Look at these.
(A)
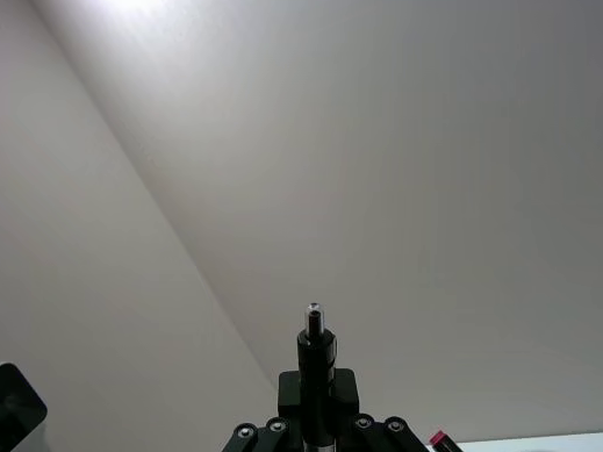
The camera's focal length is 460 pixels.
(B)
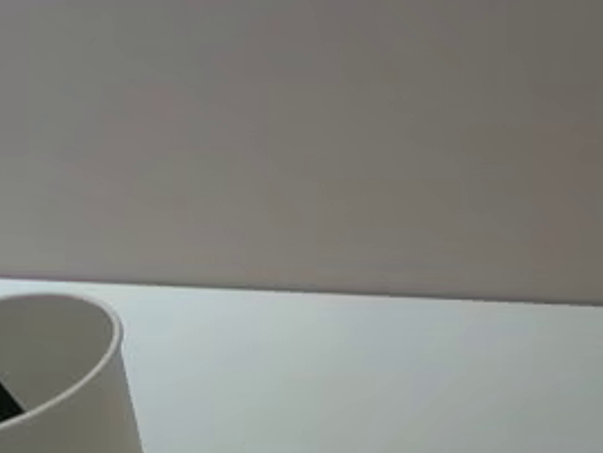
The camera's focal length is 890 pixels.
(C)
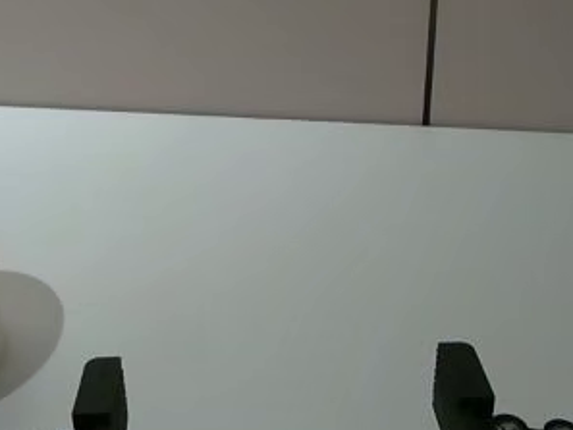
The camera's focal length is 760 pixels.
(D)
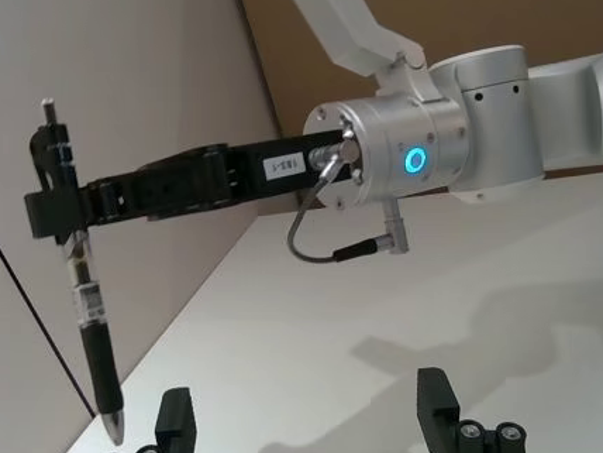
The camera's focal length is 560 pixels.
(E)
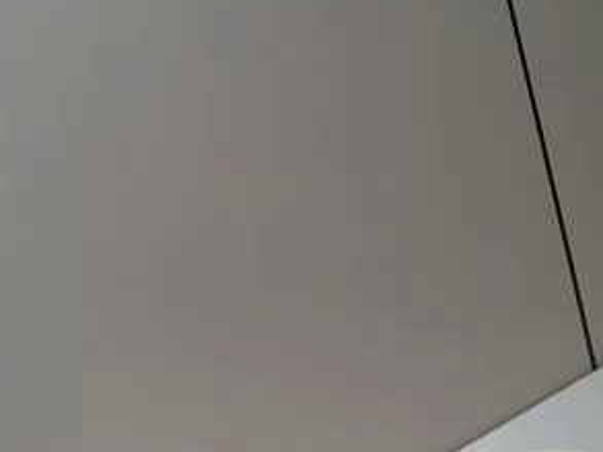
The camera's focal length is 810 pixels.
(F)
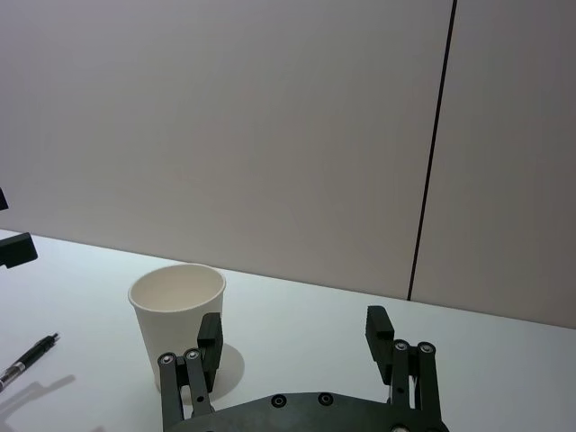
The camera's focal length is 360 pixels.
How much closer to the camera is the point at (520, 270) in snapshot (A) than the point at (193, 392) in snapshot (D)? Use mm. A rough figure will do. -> 84 millimetres.
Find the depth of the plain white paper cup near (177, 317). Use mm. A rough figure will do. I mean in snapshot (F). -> 299 millimetres.
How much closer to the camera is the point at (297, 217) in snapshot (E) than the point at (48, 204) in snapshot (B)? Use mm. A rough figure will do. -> 93 millimetres.
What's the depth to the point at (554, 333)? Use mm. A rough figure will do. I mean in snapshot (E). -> 575 millimetres.
